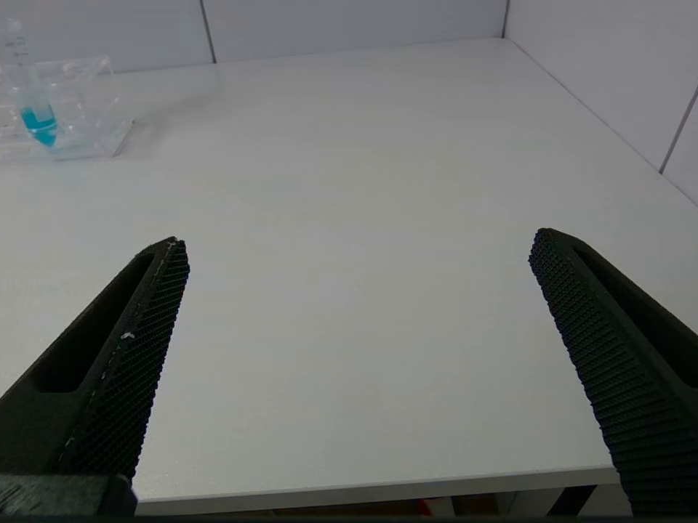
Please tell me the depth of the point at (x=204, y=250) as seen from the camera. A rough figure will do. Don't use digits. three hundred sixty-three millimetres
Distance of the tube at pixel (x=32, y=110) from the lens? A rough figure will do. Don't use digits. four hundred forty-one millimetres
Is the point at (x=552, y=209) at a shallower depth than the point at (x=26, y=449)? no
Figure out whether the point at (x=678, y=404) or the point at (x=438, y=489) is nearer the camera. the point at (x=678, y=404)
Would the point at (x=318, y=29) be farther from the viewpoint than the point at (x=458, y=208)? yes
